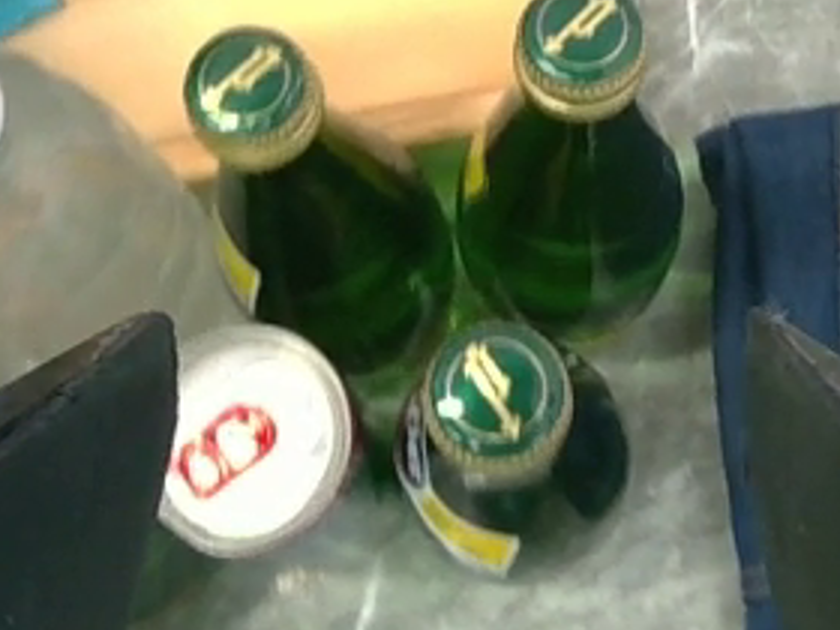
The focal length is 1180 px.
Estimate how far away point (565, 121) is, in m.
0.253
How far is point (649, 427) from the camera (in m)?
0.400
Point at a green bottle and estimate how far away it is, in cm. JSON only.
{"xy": [568, 187], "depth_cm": 28.9}
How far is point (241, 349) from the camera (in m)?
0.280
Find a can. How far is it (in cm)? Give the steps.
Location: (268, 421)
Endpoints: (249, 552), (279, 332)
Size in pixels = √((279 − 249)² + (552 − 332)²) = 222 px
True size ≈ 5.0 cm
Depth = focal length × true size / size in pixels = 1180 × 5.0 / 222 = 26.6 cm
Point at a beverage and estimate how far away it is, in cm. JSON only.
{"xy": [7, 190], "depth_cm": 24.8}
